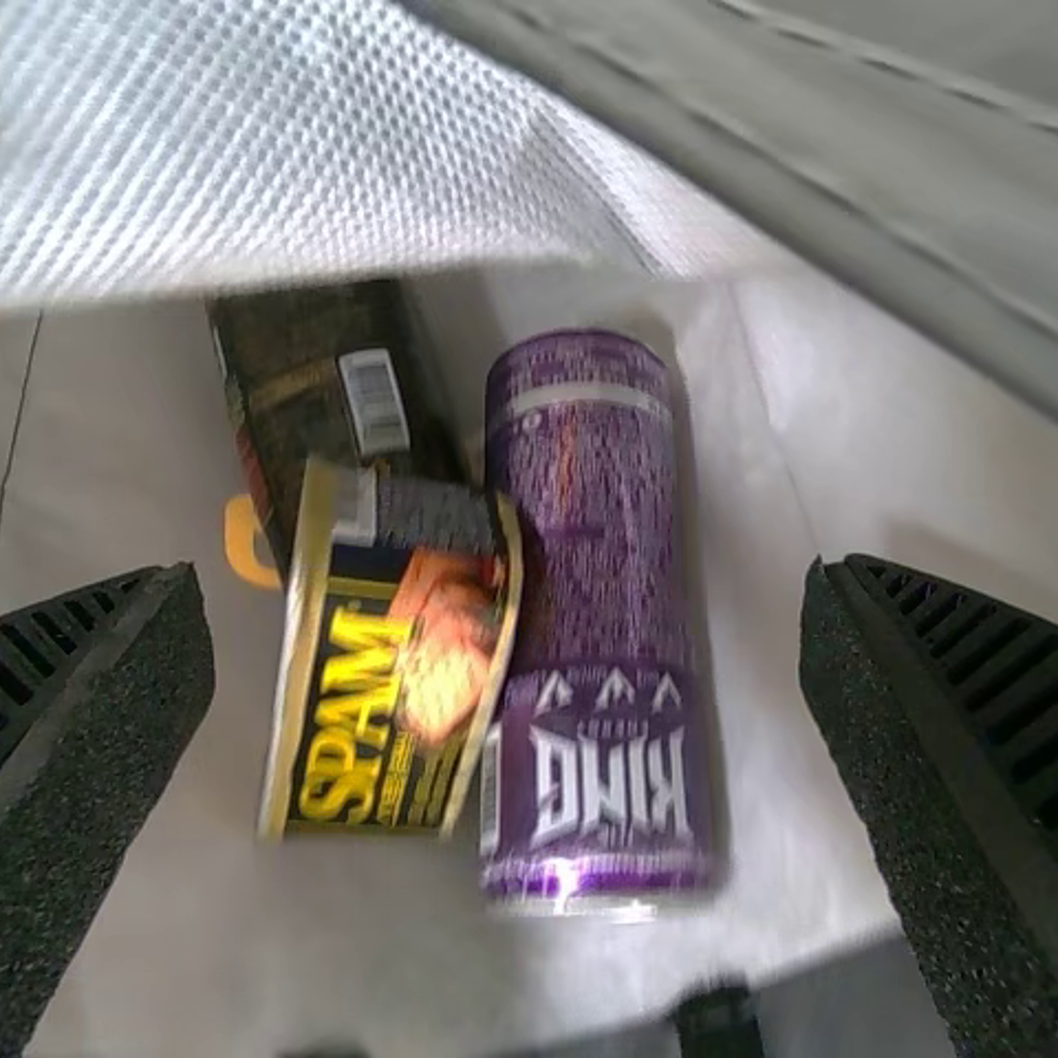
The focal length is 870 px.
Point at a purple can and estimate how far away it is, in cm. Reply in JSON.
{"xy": [594, 530], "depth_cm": 23.5}
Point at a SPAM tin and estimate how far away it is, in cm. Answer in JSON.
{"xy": [391, 662], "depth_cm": 20.4}
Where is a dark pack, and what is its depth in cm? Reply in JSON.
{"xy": [329, 386], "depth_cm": 25.4}
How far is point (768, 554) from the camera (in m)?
0.270
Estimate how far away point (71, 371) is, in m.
0.304
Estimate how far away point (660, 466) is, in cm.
25.3
